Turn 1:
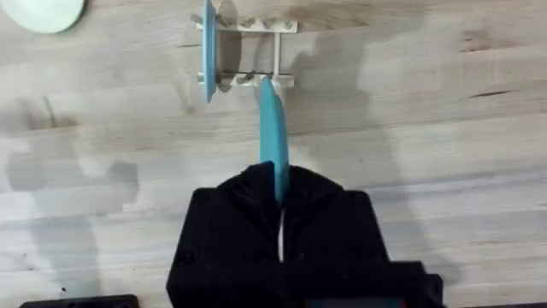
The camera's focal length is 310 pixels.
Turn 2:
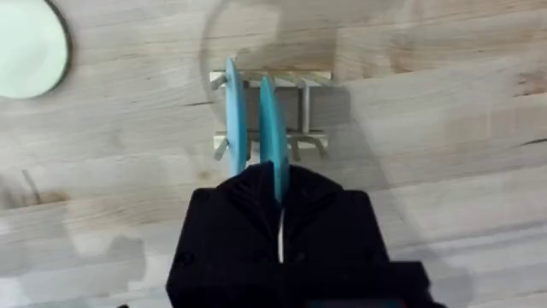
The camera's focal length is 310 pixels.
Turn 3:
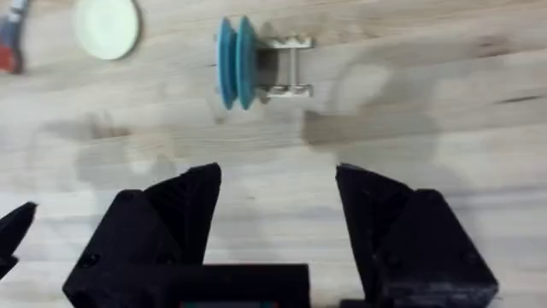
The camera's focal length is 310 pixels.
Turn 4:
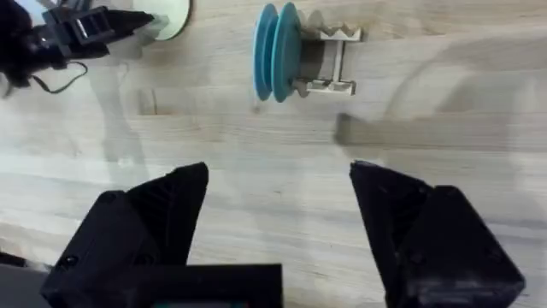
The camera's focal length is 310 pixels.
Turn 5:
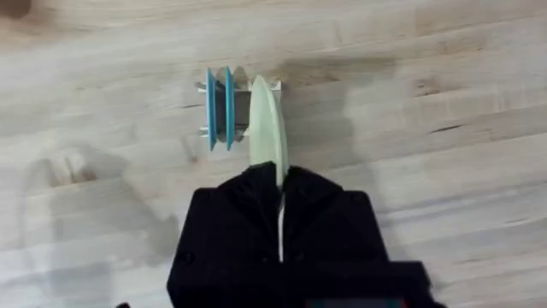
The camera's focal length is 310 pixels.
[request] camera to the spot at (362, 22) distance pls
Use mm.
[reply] 476
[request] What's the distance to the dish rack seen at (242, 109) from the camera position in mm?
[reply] 492
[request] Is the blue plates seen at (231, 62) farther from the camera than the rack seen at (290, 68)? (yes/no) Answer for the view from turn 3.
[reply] No.
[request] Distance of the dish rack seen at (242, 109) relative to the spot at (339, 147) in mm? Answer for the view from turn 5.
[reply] 166
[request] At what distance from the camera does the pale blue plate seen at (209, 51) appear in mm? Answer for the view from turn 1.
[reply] 304
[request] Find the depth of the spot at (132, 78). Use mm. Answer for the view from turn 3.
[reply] 508
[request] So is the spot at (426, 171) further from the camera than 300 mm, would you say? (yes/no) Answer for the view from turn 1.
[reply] Yes.
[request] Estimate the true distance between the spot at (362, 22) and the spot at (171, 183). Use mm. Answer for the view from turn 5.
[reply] 392
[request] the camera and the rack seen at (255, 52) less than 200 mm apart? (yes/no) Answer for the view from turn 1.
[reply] No.
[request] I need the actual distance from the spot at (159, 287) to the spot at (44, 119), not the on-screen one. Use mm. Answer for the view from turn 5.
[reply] 330
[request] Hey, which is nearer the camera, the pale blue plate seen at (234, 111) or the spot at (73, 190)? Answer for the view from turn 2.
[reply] pale blue plate seen at (234, 111)
